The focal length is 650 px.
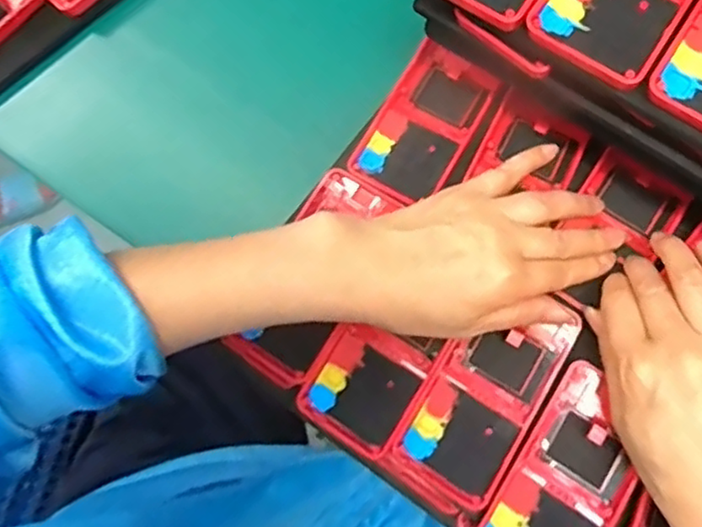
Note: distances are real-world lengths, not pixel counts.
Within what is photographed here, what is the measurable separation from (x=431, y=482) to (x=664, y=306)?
0.168 m

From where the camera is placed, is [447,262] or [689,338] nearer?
[689,338]

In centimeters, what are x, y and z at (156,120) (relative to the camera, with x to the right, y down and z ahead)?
(-16.9, -13.3, 62.4)

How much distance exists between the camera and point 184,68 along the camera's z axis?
0.608m

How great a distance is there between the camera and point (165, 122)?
627mm

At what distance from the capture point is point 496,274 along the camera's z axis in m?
0.343

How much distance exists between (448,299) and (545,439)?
10.7cm

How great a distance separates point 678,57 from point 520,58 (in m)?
0.078

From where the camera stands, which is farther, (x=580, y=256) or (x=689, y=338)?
(x=580, y=256)

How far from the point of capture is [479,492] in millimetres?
387

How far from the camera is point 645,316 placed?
326 mm

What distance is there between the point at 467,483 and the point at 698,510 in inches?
5.11

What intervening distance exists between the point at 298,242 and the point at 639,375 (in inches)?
7.22

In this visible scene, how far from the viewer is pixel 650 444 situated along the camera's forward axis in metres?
0.311

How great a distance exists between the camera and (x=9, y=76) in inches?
21.80

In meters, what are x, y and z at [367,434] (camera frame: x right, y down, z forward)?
(0.015, 0.096, 0.405)

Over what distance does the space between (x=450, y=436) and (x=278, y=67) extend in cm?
39.7

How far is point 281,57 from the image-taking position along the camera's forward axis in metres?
0.629

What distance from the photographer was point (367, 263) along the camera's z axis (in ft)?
1.141

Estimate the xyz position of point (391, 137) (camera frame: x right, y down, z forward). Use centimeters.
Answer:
(2.9, -8.5, 43.0)
